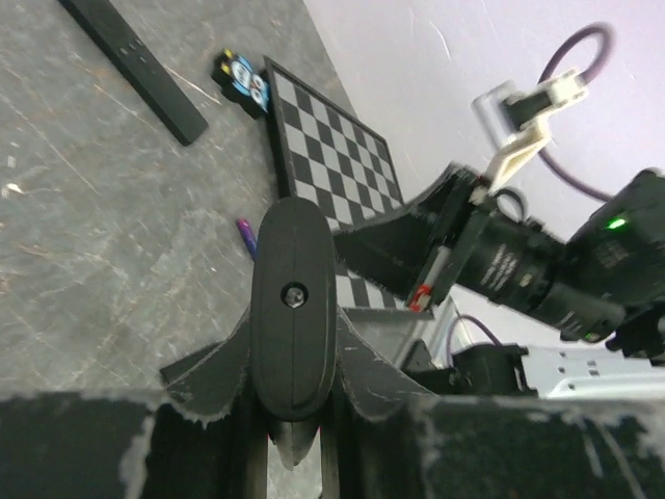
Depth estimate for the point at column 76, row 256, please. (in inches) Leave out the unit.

11.1

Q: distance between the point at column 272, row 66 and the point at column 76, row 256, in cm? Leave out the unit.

34.9

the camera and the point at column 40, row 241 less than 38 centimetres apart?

yes

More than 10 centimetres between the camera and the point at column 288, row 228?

no

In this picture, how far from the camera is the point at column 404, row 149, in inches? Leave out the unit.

30.9

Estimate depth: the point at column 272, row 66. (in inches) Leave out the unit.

20.9

